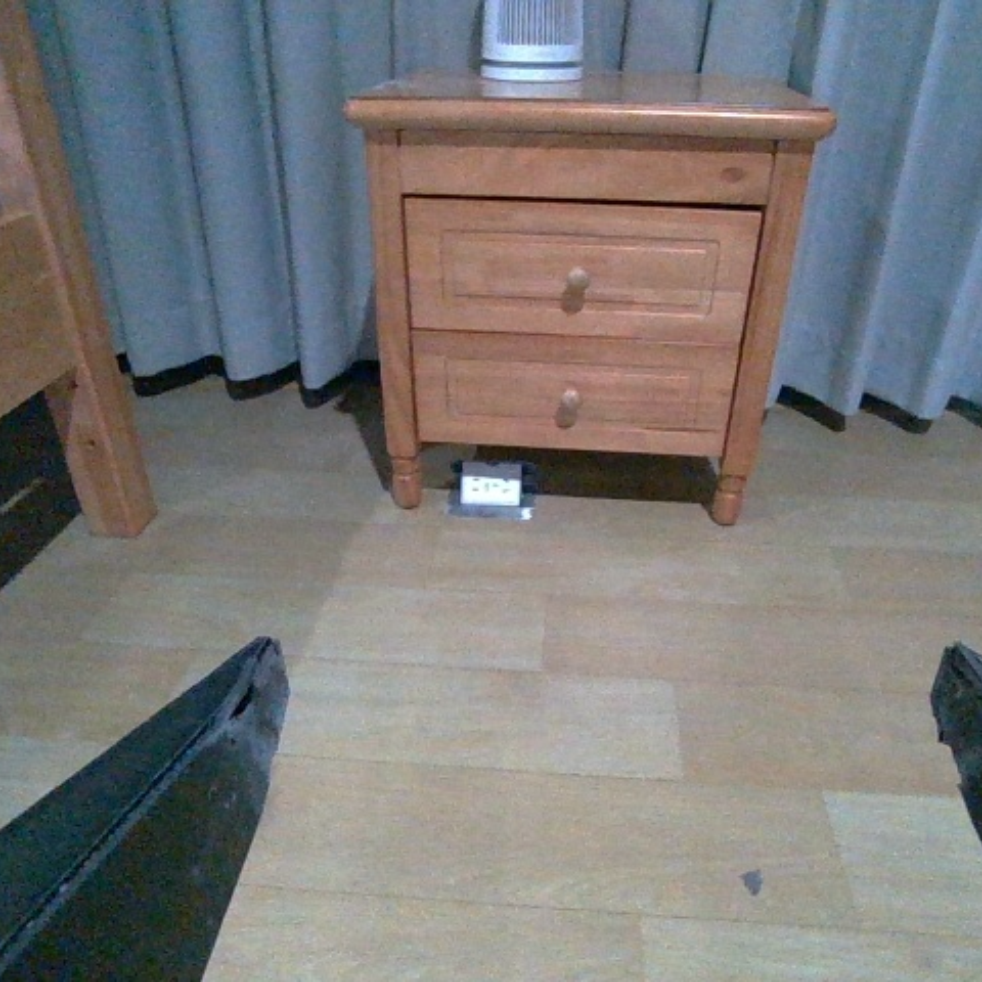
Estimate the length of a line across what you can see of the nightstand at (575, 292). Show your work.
True size ~ 44.7 cm
Edge pixels: (376, 282), (785, 303)
Size in the image = sqrt((785 - 376)**2 + (303 - 282)**2) = 410 px
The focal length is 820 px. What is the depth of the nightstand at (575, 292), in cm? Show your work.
Depth = focal length * true size / size in the image = 820 * 44.7 / 410 = 89.4 cm
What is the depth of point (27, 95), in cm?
74.5
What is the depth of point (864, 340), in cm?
121.5
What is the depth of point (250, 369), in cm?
128.7
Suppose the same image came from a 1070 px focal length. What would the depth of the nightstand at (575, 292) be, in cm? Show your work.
Depth = focal length * true size / size in the image = 1070 * 44.7 / 410 = 116.7 cm
